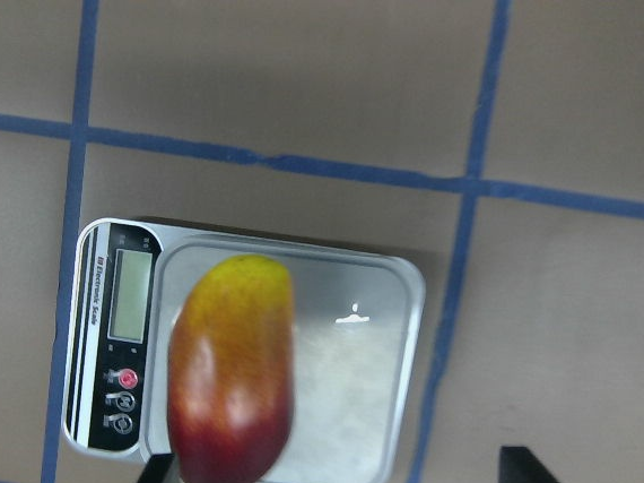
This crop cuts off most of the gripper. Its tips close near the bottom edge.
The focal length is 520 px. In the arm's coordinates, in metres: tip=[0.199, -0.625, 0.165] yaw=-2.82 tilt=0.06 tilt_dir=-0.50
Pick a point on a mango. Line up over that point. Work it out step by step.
Mango: pixel (244, 432)
Going straight down, the gripper lands at: (328, 358)
Error right in the picture: about -0.040 m
Error up in the picture: about -0.022 m
Picture right, in the arm's axes = (cos(yaw), sin(yaw)) = (cos(-2.82), sin(-2.82)) = (-0.949, -0.316)
Picture up, in the arm's axes = (-sin(yaw), cos(yaw)) = (0.316, -0.949)
Move = error right * picture right + error up * picture up = -0.040 * (-0.949, -0.316) + (-0.022) * (0.316, -0.949) = (0.031, 0.034) m
Target = tip + move = (0.199, -0.625) + (0.031, 0.034) = (0.230, -0.591) m
Length of the move = sqrt(0.031^2 + 0.034^2) = 0.046 m
Lined up before the move (within 0.02 m)? 0.046 >= 0.02, so no
